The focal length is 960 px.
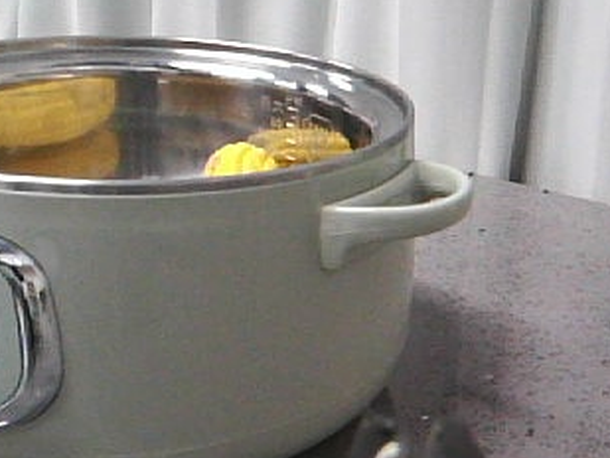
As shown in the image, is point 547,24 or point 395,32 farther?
point 395,32

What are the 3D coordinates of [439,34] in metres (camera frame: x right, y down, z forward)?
(0.103, -0.150, 0.736)

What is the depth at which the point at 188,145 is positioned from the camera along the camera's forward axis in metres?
0.528

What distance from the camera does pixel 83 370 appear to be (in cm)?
33.9

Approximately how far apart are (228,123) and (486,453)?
0.223 metres

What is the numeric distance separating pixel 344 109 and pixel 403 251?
102 mm

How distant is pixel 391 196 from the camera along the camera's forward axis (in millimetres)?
372

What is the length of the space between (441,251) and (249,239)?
0.298 m

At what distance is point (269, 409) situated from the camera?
1.190ft

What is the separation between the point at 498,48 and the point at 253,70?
10.89 inches

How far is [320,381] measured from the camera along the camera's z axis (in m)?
0.374

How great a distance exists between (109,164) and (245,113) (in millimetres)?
75

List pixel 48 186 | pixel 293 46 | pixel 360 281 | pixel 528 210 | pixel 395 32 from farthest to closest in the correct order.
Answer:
pixel 293 46 → pixel 395 32 → pixel 528 210 → pixel 360 281 → pixel 48 186

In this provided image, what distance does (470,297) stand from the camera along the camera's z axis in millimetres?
555

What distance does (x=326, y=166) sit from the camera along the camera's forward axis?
1.137 ft

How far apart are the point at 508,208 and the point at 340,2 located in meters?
0.225

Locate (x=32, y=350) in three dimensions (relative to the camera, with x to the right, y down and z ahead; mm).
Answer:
(-89, 40, 333)

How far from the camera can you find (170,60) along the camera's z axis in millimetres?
526

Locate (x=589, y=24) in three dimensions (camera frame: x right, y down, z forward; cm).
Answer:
(20.2, -14.6, 67.1)

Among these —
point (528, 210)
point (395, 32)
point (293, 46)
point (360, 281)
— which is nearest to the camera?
point (360, 281)

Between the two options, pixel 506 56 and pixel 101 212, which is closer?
pixel 101 212

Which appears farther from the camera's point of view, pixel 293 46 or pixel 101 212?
pixel 293 46

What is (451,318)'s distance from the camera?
0.531 metres
